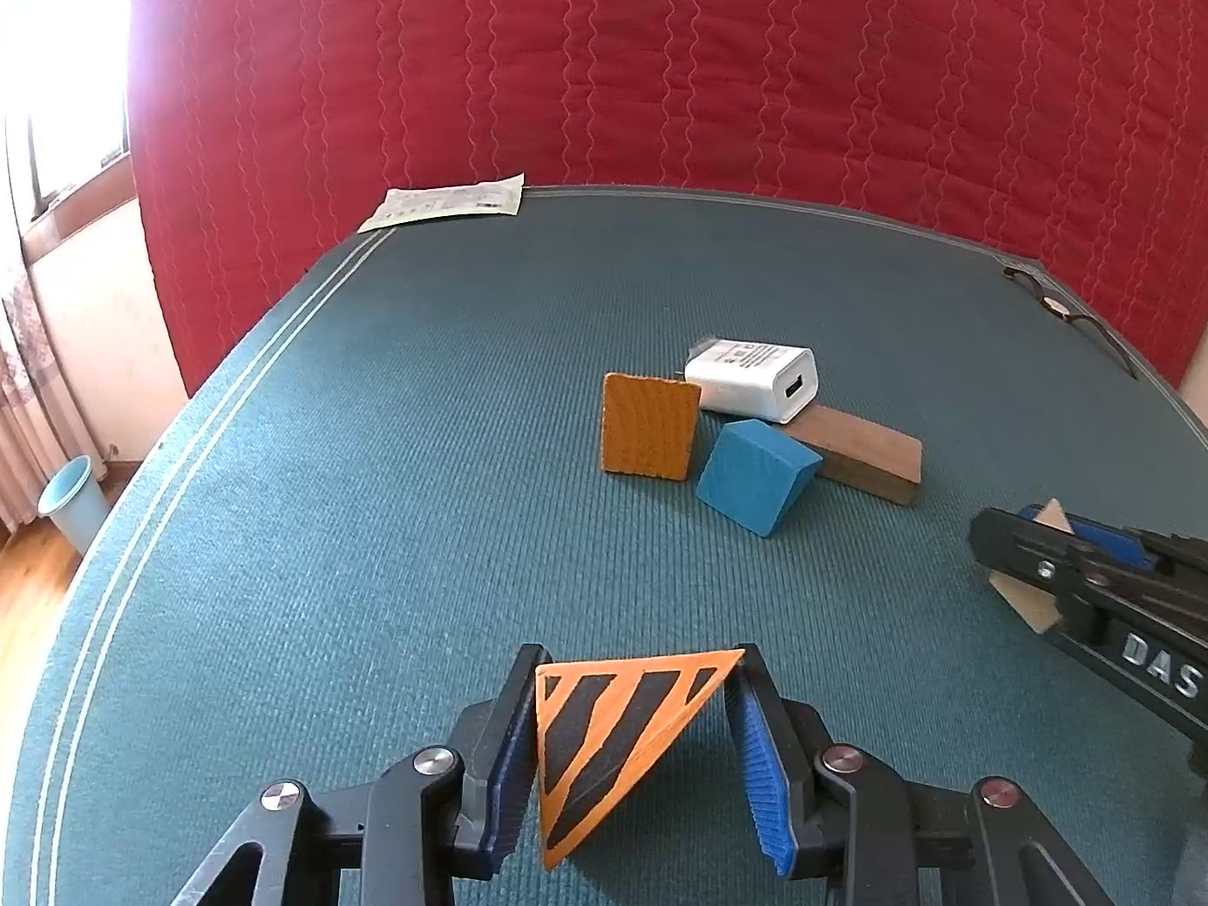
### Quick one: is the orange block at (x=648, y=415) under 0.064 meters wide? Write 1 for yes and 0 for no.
1

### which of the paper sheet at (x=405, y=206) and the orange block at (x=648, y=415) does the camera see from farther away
paper sheet

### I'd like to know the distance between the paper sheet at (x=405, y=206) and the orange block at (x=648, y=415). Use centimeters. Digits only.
41.2

